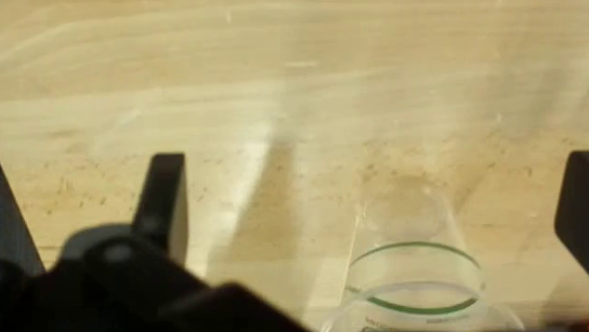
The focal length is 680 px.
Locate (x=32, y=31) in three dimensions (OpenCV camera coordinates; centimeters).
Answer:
(-13.8, -7.1, 35.0)

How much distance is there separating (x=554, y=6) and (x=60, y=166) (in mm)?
283

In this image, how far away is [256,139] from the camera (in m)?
0.378

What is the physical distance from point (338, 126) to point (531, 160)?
106 millimetres

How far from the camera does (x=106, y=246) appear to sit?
4.47 inches

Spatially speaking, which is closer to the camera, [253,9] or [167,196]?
[167,196]

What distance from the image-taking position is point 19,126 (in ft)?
1.262

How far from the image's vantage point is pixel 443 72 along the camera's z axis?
34.6 centimetres

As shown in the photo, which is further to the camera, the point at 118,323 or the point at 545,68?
the point at 545,68

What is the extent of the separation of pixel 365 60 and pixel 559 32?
0.093 meters

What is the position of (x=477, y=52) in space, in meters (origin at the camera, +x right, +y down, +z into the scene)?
(0.090, -0.056, 0.339)

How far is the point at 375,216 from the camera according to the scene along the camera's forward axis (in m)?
0.379

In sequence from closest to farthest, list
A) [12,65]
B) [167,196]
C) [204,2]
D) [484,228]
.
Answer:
[167,196]
[204,2]
[12,65]
[484,228]

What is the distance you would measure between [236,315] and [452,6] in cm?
26.7

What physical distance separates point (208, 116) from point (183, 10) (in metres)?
0.062

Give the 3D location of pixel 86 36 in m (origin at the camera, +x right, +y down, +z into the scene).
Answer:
(-0.109, -0.068, 0.349)

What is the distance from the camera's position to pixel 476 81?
34.8 centimetres

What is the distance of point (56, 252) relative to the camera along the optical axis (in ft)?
1.437

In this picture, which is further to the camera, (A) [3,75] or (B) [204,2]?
(A) [3,75]

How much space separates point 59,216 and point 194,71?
14.0 cm

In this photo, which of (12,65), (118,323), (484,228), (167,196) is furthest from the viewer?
(484,228)

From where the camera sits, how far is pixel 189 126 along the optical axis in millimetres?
376

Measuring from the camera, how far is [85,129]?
0.383 meters
